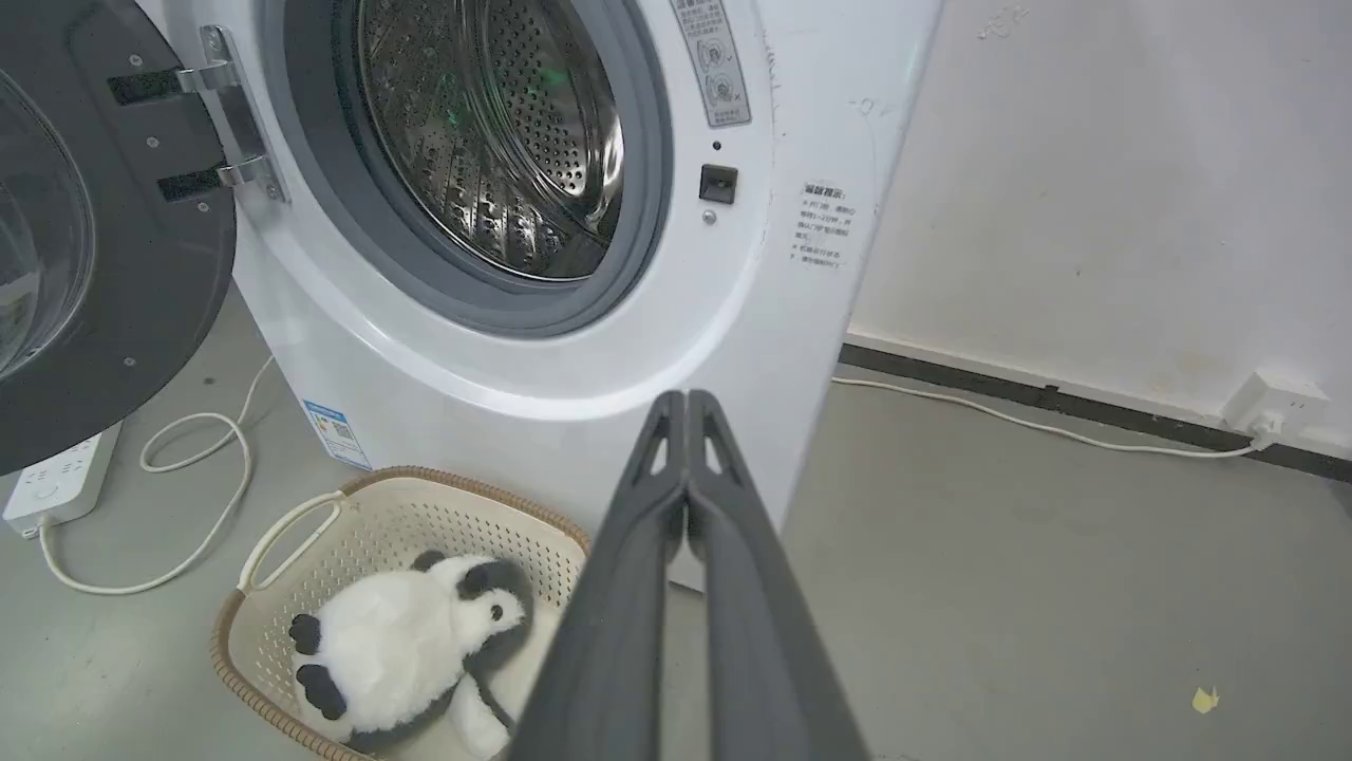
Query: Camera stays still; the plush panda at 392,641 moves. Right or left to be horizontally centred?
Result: right
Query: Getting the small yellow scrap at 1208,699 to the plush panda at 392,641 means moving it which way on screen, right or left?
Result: left
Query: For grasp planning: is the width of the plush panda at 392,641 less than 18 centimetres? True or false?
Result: True.
